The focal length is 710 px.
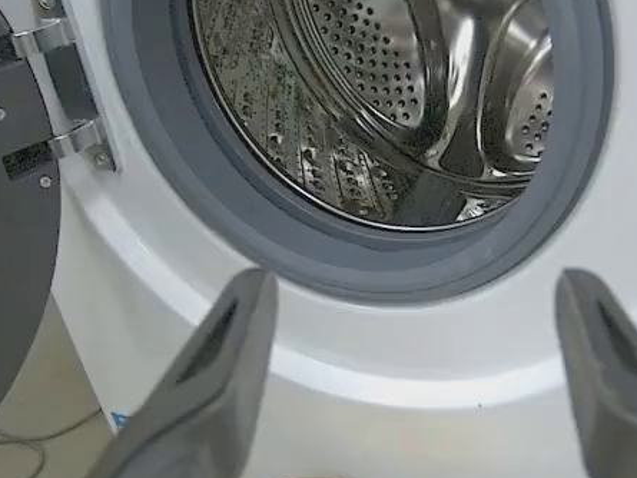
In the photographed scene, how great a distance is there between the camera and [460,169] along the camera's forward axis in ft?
2.717

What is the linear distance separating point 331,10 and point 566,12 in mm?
474

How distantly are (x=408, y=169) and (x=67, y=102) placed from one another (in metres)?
0.419

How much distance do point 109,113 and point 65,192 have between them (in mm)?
86

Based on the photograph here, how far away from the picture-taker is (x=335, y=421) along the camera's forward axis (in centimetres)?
55.7

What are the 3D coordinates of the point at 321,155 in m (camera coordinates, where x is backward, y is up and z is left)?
(-0.773, 0.090, -0.004)

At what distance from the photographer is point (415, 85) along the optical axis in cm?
79.9

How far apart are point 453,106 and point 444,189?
0.329 feet

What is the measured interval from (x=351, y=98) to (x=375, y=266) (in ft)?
1.204

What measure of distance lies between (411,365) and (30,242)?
0.282m

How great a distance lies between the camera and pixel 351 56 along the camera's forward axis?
31.34 inches

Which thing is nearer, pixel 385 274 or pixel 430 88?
pixel 385 274

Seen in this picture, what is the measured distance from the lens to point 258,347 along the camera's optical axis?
10.0cm

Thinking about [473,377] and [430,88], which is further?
[430,88]

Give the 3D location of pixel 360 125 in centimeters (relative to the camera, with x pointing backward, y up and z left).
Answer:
(-81.4, 13.0, -4.8)

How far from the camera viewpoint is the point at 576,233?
15.68 inches

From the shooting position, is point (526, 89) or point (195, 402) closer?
point (195, 402)

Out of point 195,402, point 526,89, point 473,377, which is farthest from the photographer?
point 526,89

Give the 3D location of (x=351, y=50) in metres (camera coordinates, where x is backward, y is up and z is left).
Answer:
(-0.793, 0.211, -0.037)

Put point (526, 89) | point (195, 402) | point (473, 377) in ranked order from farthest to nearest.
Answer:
point (526, 89), point (473, 377), point (195, 402)

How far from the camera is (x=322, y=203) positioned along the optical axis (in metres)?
0.579

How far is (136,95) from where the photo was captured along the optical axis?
50.8 cm

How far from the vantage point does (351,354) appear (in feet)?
1.750
